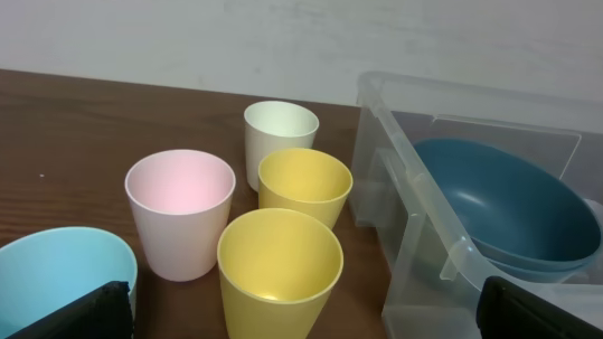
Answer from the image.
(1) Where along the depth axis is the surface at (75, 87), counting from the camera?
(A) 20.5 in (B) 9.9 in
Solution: (A) 20.5 in
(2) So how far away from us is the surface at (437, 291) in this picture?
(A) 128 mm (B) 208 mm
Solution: (B) 208 mm
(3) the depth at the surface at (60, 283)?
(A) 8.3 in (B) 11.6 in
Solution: (A) 8.3 in
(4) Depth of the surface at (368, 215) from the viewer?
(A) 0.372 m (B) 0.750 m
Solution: (A) 0.372 m
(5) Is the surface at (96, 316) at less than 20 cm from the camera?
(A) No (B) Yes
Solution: (B) Yes
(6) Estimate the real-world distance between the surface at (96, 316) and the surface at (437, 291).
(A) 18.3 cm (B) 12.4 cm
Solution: (A) 18.3 cm
